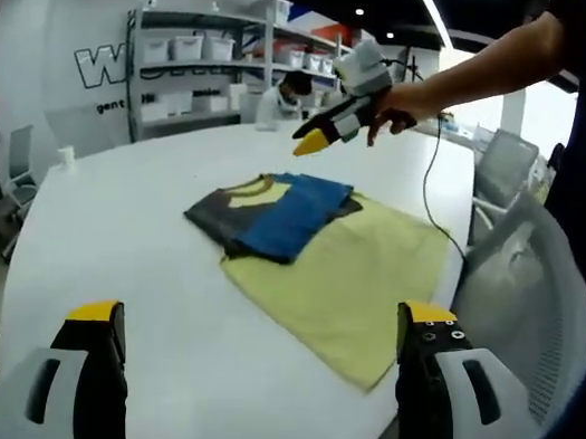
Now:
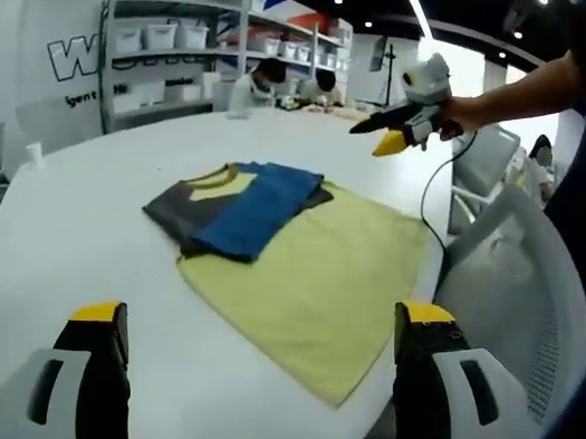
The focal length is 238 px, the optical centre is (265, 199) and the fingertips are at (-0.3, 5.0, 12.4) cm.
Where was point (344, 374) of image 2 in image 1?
[373, 363]
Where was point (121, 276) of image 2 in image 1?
[163, 275]
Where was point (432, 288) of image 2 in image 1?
[451, 295]
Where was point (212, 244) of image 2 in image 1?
[253, 246]
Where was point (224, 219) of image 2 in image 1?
[263, 224]
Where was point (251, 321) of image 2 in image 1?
[290, 315]
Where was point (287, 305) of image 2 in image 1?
[322, 302]
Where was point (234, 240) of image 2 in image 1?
[273, 244]
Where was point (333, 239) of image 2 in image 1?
[362, 245]
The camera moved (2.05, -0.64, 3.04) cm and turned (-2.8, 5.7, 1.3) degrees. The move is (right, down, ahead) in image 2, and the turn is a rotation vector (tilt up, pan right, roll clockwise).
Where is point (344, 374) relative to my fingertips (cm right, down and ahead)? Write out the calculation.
Same point in image 1: (373, 363)
Lens distortion: noticeable, but triangulation still works here
With the camera's turn undone = (373, 363) rotated by (2.8, -5.7, -1.3) degrees = (346, 339)
Disparity in y = 339 - 374 = -35 px
Pixels from centre = 339 - 199 = 140 px
Depth = (focal length × move down - pixels from centre × move ahead) / disparity = (238 × (-0.64) - 140 × 3.04) / (-35) = (-152.32 - 425.6) / (-35) = -577.92 / (-35) = 16.5 cm
Right of the camera ≈ 7.2 cm
Down from the camera ≈ 16.2 cm
Offset = (right, down, depth) - fingertips = (7.2, 16.2, 16.5) - (-0.3, 5.0, 12.4) = (7.5, 11.2, 4.1) cm
Would closing now pinch that exact spot? no
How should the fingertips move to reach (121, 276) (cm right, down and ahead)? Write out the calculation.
Same point in image 1: (163, 275)
Lens distortion: too large to triangulate
Estimated depth ≈ 24.3 cm
Right of the camera ≈ -17.9 cm
Down from the camera ≈ 9.6 cm
Offset = (right, down, depth) - fingertips = (-17.9, 9.6, 24.3) - (-0.3, 5.0, 12.4) = (-17.6, 4.6, 11.9) cm
Would closing now pinch that exact spot? no
